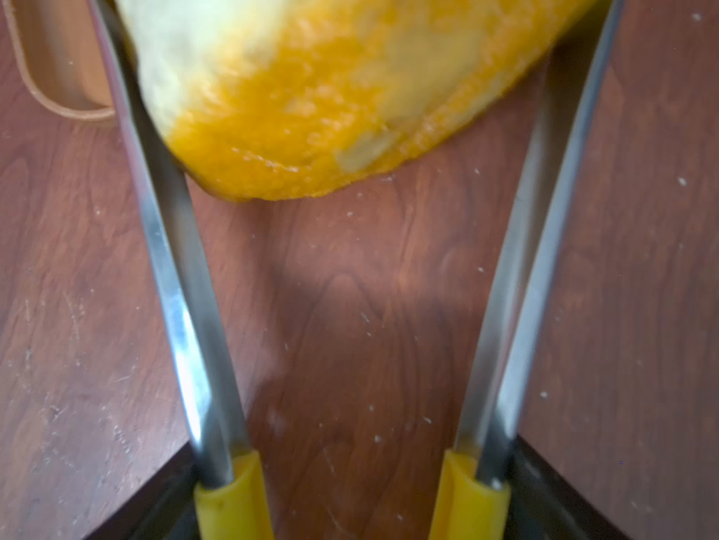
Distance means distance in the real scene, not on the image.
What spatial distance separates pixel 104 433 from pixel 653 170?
0.21 m

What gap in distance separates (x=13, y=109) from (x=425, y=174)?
0.576 ft

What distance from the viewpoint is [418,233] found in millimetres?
105

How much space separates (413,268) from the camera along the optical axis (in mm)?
104

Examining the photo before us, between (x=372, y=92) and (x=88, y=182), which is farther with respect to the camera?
(x=88, y=182)

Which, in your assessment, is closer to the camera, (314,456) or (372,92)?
(372,92)

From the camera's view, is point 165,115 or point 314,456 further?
point 314,456

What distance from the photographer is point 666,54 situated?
105mm

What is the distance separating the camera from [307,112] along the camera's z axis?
2.41 inches

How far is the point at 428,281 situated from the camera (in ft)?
0.34

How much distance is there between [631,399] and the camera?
0.311 ft

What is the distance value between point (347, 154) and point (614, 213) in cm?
9.2

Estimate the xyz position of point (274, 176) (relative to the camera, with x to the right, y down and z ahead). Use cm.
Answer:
(-2.2, -2.2, 7.7)

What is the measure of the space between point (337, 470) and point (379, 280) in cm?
5.9

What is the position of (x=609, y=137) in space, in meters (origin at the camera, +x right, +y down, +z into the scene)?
(0.086, -0.042, 0.104)

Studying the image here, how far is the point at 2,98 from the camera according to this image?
0.419ft

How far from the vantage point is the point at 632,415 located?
94 mm

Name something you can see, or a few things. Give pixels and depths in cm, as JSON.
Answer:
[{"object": "golden loaf", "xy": [336, 93], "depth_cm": 5.9}, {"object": "brown tray", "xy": [61, 70], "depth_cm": 12.3}]
